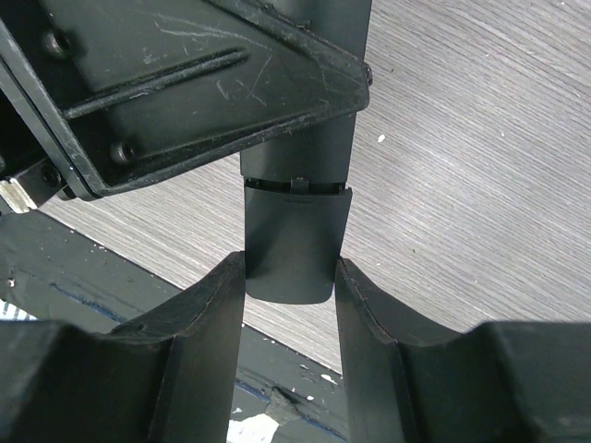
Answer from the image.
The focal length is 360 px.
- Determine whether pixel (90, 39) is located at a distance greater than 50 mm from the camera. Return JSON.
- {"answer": true}
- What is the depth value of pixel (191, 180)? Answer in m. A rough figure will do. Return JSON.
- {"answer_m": 0.28}
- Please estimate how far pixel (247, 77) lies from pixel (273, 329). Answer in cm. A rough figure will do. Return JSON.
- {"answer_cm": 25}
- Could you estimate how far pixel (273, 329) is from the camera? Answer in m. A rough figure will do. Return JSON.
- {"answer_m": 0.31}
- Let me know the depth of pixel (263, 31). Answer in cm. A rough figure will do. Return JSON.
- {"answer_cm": 9}
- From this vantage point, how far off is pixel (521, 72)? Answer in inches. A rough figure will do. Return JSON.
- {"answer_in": 9}
